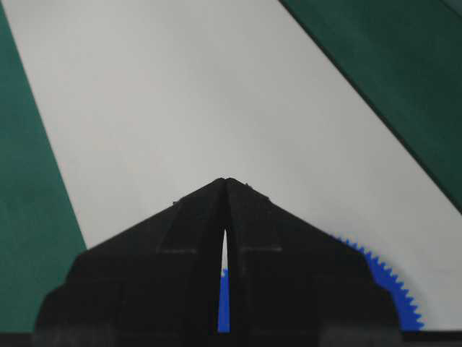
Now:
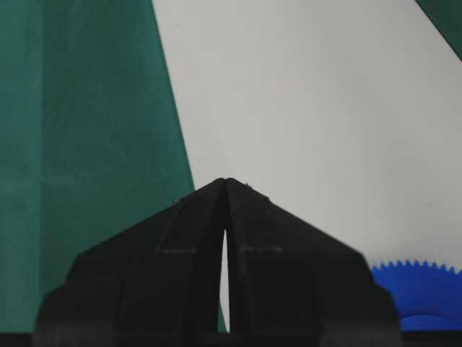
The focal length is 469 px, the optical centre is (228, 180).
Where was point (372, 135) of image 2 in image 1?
[256, 153]
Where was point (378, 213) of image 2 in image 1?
hidden
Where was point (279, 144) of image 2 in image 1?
[169, 178]
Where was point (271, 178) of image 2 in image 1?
hidden
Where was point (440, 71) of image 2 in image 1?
[311, 77]
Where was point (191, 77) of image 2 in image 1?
[72, 121]
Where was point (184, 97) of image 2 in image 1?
[67, 143]
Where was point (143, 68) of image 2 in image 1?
[20, 118]
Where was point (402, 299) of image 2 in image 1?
hidden
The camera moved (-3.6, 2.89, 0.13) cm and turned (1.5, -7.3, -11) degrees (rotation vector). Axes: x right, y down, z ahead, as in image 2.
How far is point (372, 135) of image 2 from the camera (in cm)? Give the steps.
In image 1: (256, 153)
Lens distortion: small
Without the rotation = (256, 153) rotated by (-1.5, 7.3, 11) degrees = (320, 177)
Shift in x = 320 - 372 = -52 px
Pixels from centre = 320 - 228 = 92 px
Depth = (focal length × move right - pixels from centre × move ahead) / shift = (469 × (-3.6) - 92 × 0.13) / (-52) = (-1688.4 - 11.96) / (-52) = -1700.36 / (-52) = 32.7 cm
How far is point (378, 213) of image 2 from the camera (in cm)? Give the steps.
In image 1: hidden, so can't triangulate
Estimated depth ≈ 29.4 cm
